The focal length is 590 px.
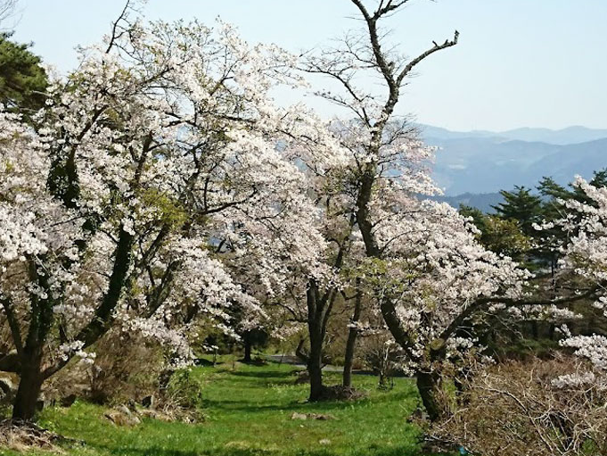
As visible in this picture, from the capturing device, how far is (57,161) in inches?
490

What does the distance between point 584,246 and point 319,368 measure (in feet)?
49.1

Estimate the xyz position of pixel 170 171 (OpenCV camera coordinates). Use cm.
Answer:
(-316, -134, 1398)

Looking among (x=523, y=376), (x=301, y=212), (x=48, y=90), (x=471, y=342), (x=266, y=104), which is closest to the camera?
(x=523, y=376)

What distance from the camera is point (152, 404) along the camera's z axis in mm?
19834

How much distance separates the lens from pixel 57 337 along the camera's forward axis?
16.3 meters

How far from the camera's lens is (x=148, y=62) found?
1277 cm

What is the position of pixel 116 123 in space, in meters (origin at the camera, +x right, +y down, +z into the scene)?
(-4.15, -2.31, 13.02)

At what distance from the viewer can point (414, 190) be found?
21.7 metres

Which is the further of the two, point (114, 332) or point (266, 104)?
point (114, 332)

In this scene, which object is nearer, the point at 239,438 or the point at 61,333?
the point at 61,333

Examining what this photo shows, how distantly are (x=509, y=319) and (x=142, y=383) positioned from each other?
1271 centimetres

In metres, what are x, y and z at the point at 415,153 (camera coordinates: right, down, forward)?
(4.62, -3.04, 24.08)

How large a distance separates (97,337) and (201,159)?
480 centimetres

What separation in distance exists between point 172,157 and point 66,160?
2.61 meters

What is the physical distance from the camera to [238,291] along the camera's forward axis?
17051mm

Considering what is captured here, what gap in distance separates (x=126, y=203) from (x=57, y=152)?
5.86 feet

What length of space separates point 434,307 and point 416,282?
77.5 inches

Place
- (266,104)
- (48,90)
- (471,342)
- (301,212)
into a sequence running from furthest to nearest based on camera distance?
(471,342)
(301,212)
(266,104)
(48,90)

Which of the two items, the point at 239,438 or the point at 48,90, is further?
the point at 239,438

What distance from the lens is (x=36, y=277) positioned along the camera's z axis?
12120mm

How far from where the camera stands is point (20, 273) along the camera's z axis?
15239 millimetres

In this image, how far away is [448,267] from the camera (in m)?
18.6
